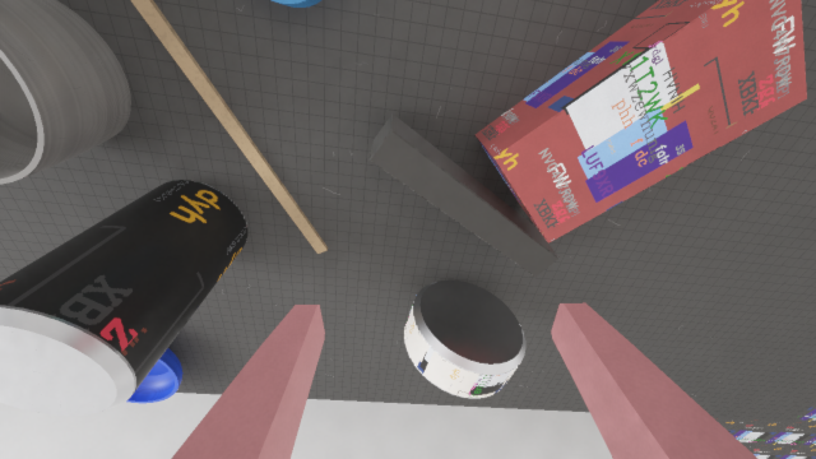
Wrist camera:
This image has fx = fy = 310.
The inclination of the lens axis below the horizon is 59°.
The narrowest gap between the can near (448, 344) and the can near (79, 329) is 128 millimeters.
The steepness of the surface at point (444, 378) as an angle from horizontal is 27°.
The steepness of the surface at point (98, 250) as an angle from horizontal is 90°.
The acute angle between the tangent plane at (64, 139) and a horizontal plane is 88°.
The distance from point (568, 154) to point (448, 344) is 130 millimeters.
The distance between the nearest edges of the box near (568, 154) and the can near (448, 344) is 73 millimeters.
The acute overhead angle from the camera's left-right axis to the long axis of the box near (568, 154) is 38°.
